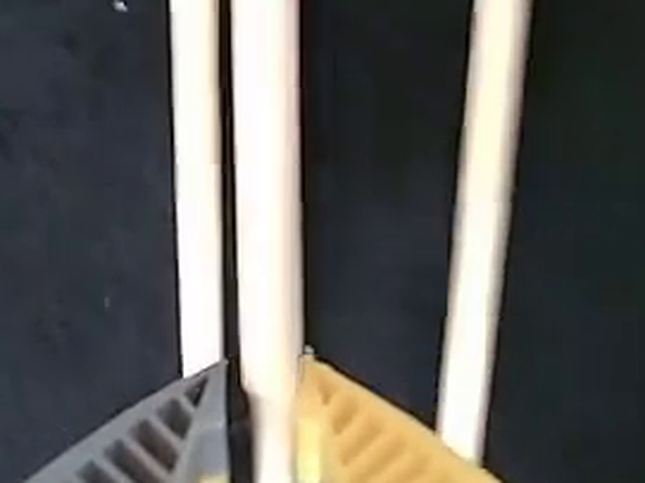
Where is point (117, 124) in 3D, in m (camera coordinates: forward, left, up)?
(0.147, 0.028, 0.016)

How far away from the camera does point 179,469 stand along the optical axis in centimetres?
10.9

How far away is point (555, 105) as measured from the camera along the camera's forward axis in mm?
141

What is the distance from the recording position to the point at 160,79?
0.474ft

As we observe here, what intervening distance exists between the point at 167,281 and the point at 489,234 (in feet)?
0.15

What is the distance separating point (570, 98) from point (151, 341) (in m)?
0.07

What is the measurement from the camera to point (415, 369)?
154 mm

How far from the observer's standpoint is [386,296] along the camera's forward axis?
0.15m

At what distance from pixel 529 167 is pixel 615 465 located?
0.05 m

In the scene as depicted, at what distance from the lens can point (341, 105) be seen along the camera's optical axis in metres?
0.14

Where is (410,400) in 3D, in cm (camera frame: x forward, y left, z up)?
(15.6, -1.3, -2.3)

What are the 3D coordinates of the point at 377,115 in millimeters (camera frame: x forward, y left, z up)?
(143, -7, 17)

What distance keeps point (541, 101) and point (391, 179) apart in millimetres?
22

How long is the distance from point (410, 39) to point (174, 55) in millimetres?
31

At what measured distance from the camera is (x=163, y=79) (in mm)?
144

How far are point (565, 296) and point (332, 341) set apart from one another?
33 millimetres

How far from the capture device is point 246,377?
130 mm

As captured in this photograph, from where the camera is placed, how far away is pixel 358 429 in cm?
11.8
